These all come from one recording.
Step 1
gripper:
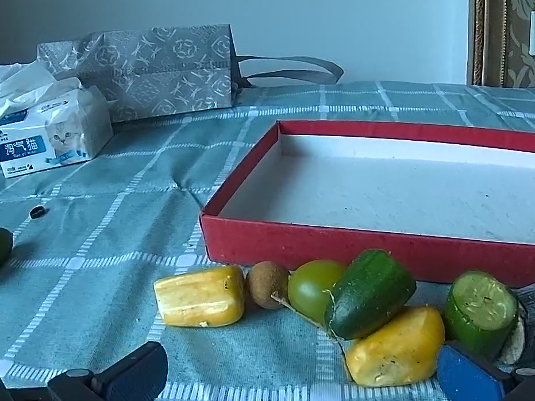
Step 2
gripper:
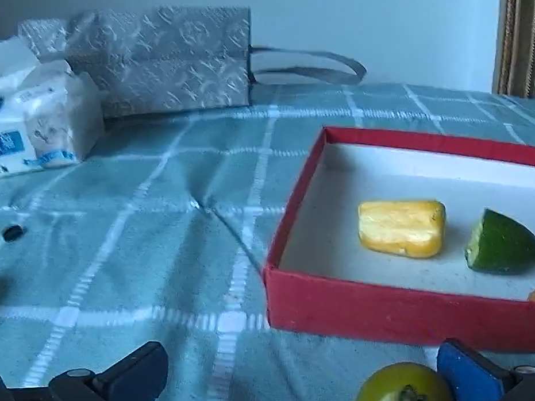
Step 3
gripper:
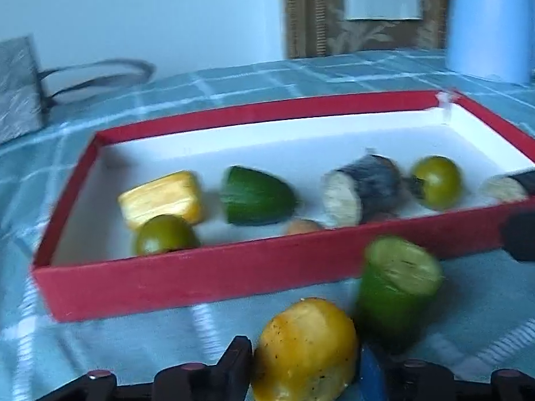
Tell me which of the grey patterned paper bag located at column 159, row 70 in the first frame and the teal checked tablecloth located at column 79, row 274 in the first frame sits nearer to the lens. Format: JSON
{"answer": "teal checked tablecloth"}
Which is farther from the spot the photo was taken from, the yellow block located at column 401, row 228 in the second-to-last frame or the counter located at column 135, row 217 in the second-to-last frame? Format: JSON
{"answer": "counter"}
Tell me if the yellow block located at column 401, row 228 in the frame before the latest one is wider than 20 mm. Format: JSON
{"answer": true}
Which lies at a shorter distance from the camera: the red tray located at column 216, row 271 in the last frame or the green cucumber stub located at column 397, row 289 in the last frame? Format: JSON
{"answer": "green cucumber stub"}
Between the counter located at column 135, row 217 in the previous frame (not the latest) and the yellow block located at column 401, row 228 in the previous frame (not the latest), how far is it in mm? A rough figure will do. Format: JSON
{"answer_mm": 172}
